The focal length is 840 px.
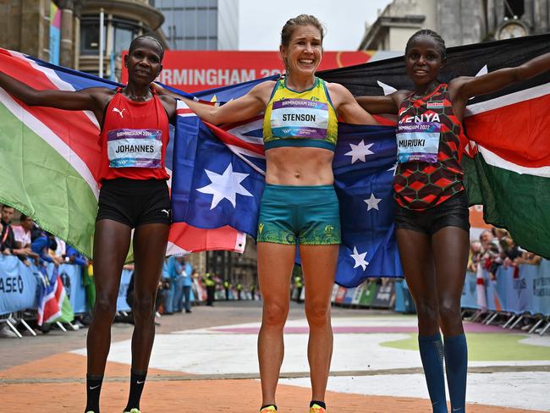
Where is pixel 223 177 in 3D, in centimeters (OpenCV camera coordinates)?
(-38, -22, 625)

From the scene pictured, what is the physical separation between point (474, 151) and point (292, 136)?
156 centimetres

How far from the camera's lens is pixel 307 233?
5.35 m

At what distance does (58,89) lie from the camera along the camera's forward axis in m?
6.29

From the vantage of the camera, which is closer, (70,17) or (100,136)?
(100,136)

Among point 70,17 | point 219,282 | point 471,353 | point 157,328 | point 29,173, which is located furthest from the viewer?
point 219,282

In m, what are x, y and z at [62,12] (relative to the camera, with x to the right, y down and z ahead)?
(-6.90, -6.29, 27.06)

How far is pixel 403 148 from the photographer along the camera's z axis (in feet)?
17.4

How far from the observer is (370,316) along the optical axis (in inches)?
990

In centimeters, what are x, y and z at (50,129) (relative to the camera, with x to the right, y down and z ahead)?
(-168, -57, 624)

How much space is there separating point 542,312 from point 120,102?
1100 cm

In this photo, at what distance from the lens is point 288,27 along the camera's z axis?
5496mm

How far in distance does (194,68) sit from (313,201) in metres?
25.6

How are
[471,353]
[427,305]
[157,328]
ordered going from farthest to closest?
[157,328]
[471,353]
[427,305]

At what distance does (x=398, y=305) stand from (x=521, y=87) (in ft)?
70.2

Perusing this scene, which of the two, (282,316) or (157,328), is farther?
(157,328)

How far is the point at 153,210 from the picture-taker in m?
5.41

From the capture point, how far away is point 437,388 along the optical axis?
5.05 metres

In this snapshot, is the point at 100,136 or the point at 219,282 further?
the point at 219,282

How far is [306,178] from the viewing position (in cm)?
539

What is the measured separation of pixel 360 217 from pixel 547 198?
135 centimetres

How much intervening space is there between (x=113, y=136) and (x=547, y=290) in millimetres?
10689

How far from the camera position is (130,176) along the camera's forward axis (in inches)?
214
